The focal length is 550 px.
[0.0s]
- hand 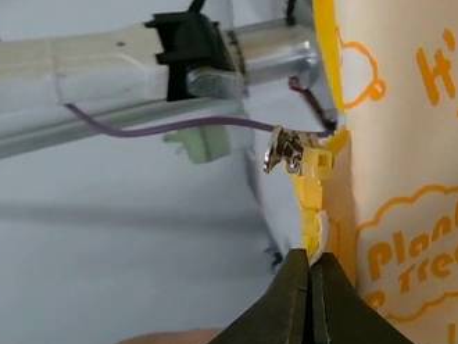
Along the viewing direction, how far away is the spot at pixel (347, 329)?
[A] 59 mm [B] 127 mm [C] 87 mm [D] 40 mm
C
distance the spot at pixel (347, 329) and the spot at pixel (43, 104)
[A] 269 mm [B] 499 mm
B
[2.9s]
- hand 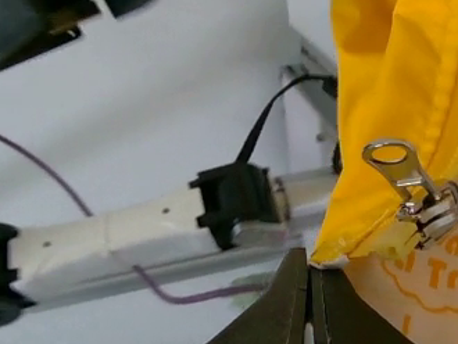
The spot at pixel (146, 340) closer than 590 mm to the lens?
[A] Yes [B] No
B
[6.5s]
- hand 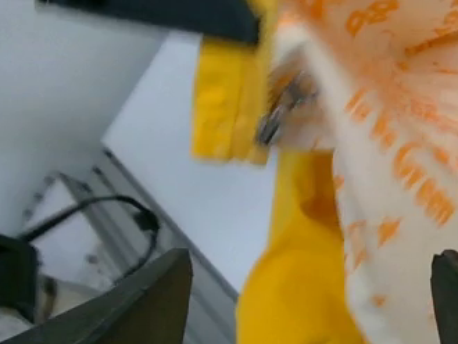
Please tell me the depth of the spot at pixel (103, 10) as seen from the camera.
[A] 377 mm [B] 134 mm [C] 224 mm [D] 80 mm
C
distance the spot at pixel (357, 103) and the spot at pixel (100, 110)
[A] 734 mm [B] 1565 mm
A
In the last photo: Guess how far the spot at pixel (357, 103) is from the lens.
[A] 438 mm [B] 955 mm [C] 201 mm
C
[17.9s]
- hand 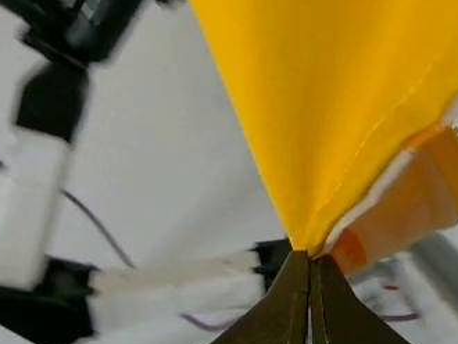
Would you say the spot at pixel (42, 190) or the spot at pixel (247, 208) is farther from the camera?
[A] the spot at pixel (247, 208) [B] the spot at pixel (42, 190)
A
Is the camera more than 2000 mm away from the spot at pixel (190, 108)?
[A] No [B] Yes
A
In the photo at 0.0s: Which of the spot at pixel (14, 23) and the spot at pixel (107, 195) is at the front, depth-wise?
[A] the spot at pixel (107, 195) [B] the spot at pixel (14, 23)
B
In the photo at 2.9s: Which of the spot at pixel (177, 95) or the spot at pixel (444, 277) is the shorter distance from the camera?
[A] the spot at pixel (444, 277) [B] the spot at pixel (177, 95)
A
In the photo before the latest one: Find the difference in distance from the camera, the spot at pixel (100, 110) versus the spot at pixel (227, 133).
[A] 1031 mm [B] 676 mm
B
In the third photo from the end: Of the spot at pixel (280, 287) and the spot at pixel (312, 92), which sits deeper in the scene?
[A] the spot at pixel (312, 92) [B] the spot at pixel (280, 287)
A
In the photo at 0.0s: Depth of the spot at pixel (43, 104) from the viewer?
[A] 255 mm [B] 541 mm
B
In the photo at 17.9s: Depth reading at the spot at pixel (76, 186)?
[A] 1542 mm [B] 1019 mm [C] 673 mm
B
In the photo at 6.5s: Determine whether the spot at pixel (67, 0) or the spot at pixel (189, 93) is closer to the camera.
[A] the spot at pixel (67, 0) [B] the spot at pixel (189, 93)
A
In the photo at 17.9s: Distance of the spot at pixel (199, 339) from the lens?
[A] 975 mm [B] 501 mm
A
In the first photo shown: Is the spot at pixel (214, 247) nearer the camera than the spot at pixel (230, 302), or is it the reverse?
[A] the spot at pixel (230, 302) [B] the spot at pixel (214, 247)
B
